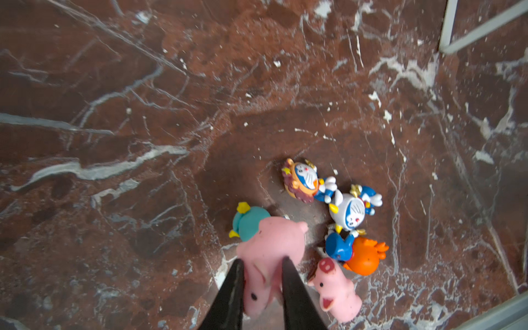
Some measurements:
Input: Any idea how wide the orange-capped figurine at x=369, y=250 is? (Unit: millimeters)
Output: 24
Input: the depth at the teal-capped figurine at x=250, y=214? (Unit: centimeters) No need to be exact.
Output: 14
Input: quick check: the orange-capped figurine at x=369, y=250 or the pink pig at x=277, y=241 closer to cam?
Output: pink pig
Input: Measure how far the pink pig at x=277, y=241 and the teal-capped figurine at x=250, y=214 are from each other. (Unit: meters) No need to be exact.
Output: 0.05
